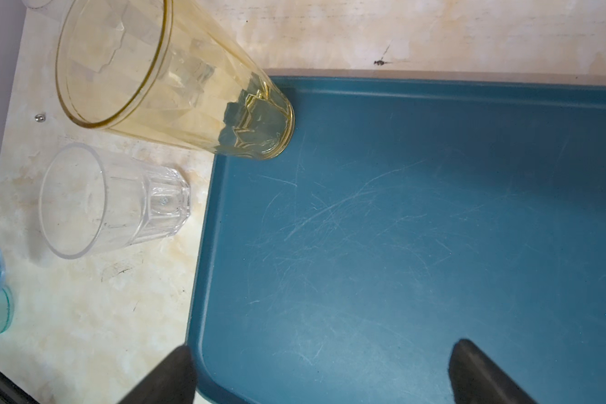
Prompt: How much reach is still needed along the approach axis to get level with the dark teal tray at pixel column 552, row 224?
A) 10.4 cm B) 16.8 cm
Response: A)

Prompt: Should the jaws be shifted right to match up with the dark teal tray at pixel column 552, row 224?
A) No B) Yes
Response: B)

